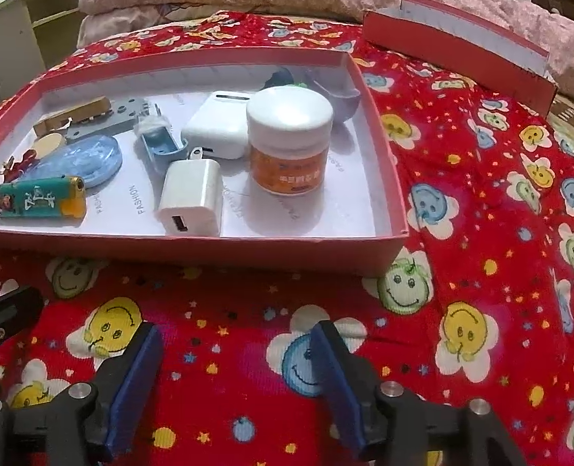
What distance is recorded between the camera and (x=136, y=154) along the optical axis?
17.9 cm

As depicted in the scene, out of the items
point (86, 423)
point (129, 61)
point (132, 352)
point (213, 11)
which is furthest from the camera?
point (213, 11)

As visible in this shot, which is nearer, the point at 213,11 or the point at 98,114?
the point at 98,114

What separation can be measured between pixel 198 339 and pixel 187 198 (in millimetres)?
59

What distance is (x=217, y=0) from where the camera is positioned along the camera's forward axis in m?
0.572

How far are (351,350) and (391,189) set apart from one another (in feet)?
0.233

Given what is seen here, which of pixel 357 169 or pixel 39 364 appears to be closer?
pixel 39 364

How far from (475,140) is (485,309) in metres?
0.128

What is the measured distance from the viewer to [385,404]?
72 mm

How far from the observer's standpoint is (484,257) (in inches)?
5.79

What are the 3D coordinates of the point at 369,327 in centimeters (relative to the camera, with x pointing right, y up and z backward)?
(3.5, -3.8, -12.5)

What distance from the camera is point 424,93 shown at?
0.245 meters

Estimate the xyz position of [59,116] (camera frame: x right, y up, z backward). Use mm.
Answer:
(-171, 94, -187)

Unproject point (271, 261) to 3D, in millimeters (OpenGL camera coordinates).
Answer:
(-6, -11, -125)

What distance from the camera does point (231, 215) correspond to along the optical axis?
154 mm

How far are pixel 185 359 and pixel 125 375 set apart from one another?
0.038 meters

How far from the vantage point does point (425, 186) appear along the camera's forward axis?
0.174 metres

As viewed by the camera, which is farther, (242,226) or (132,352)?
(242,226)

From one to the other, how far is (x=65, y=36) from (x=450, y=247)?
170.1cm

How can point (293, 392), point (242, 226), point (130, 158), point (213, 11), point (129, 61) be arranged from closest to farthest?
point (293, 392) → point (242, 226) → point (130, 158) → point (129, 61) → point (213, 11)

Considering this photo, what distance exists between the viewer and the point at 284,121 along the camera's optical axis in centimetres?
13.0

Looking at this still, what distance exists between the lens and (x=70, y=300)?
4.80 inches

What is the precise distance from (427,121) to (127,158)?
21.5cm
